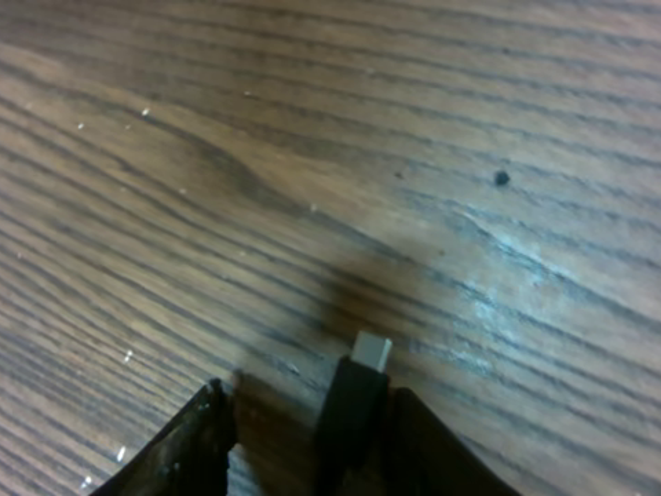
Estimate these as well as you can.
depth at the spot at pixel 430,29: 4.6 inches
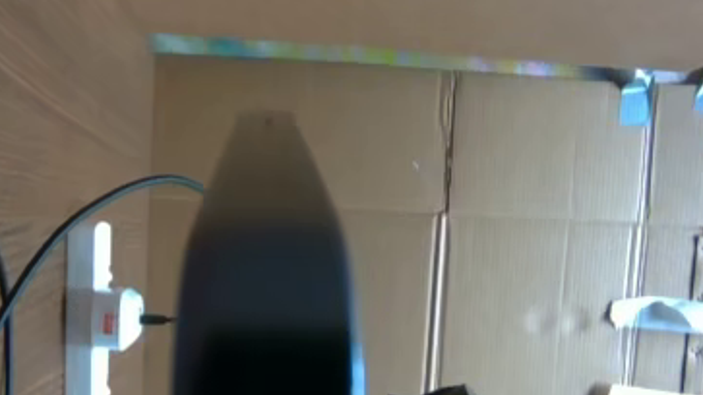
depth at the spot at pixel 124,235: 29.3 inches
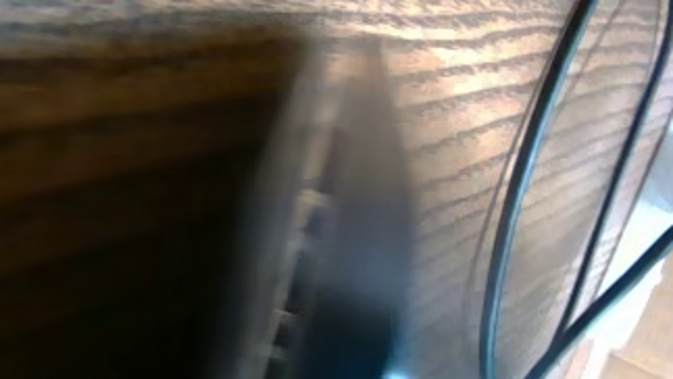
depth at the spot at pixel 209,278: 3.7 inches
